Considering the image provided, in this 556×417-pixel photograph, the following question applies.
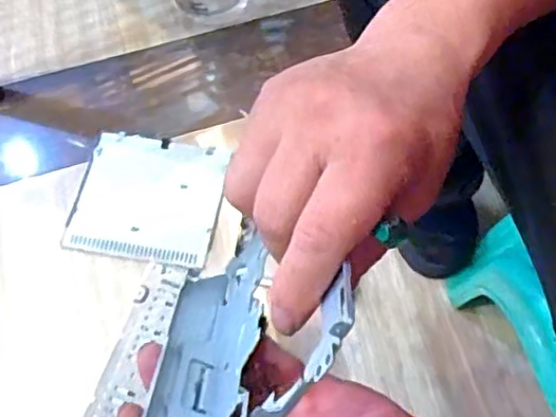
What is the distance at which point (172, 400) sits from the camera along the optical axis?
0.31 m

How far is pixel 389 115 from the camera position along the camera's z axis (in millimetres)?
222

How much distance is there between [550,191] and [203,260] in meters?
0.48

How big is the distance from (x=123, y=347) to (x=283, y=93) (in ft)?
1.17

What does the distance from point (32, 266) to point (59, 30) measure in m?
0.33

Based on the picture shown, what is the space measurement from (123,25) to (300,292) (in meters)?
0.76

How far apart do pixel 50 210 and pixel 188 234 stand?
7.47 inches

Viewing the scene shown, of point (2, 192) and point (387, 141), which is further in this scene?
point (2, 192)

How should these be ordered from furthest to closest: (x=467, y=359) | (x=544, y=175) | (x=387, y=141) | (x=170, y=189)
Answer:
(x=170, y=189) > (x=467, y=359) > (x=544, y=175) > (x=387, y=141)

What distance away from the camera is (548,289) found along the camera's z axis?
0.37 metres

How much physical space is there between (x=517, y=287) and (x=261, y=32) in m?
0.51

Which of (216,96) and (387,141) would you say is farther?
(216,96)

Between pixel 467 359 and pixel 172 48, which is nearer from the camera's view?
pixel 467 359

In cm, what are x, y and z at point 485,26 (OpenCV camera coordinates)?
(9.7, -8.4, 27.3)

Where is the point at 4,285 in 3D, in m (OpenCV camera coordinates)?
(-0.330, 0.087, 0.812)

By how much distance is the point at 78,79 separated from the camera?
862mm

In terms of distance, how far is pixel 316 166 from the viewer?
230 mm

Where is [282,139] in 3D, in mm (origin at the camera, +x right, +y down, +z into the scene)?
(2, -28, 240)

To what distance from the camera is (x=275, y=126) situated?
0.24 meters

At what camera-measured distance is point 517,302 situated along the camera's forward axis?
0.57m

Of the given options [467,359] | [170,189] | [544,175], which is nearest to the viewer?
[544,175]

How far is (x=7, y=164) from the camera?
829 mm

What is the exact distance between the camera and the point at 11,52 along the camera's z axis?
2.865 feet
